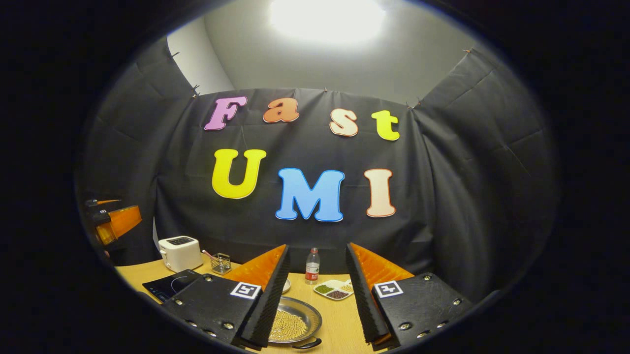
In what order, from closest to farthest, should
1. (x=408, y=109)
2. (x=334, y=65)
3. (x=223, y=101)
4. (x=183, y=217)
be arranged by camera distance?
(x=183, y=217)
(x=223, y=101)
(x=408, y=109)
(x=334, y=65)

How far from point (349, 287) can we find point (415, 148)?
3.270 feet

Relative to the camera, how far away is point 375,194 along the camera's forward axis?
2.657 ft

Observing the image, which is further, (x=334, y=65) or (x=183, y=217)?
(x=334, y=65)

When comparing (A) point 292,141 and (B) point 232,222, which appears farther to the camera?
(A) point 292,141

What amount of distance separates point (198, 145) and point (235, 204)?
523 mm

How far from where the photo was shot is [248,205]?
2.546 ft

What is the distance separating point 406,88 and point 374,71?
0.667 meters

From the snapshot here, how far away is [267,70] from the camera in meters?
1.713

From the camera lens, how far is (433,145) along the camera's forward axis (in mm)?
820

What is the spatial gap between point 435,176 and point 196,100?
1.862m

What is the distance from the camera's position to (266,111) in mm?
954

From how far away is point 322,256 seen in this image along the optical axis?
73.3 cm

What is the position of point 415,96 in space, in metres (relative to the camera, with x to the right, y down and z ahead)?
(1.746, -1.696, 1.975)

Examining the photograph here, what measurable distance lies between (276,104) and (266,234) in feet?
3.132

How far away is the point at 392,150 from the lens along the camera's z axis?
90.3 cm

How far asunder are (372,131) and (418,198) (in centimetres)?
56.3

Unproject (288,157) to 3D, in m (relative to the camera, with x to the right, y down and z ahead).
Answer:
(-0.156, -0.148, 0.862)

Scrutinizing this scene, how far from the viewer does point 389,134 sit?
940mm

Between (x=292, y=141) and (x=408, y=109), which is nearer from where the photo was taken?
(x=292, y=141)

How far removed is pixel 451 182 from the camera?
2.101 feet

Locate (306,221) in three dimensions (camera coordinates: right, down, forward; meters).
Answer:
(-0.049, 0.235, 0.779)

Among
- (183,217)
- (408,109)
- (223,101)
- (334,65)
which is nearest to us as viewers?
(183,217)
